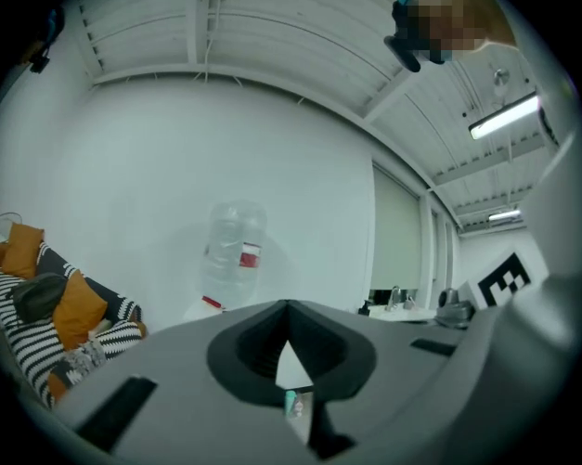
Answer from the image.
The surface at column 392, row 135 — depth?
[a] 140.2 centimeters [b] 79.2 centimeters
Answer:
[a]
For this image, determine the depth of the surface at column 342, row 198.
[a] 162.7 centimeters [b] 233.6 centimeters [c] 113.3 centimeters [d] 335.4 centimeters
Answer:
[c]
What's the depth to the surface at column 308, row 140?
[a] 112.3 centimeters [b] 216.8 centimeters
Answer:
[a]
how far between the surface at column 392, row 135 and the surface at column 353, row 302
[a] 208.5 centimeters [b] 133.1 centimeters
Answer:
[a]
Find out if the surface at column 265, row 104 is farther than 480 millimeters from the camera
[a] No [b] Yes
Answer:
[b]
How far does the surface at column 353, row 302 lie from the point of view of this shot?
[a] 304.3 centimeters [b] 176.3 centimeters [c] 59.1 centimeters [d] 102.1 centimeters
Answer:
[d]
